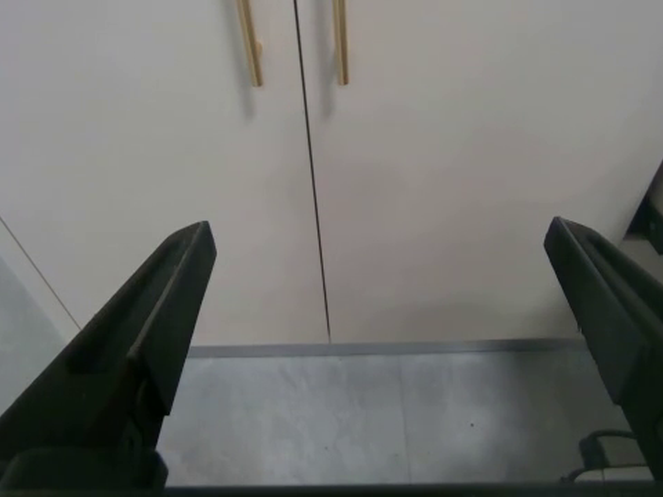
Looking through the camera, the point at x=279, y=181 is about 532 mm away.
Between the point at x=571, y=100 and the point at x=406, y=185, the one that lies farther from the camera is the point at x=406, y=185.
Ranking the point at x=308, y=262 and the point at x=307, y=334 by depth, the farther comes out as the point at x=307, y=334.
The straight-line distance between the point at x=406, y=185 and the point at x=243, y=97 is 212 mm.
The segment joining the point at x=308, y=262 and the point at x=279, y=181 has a length of 145 mm.
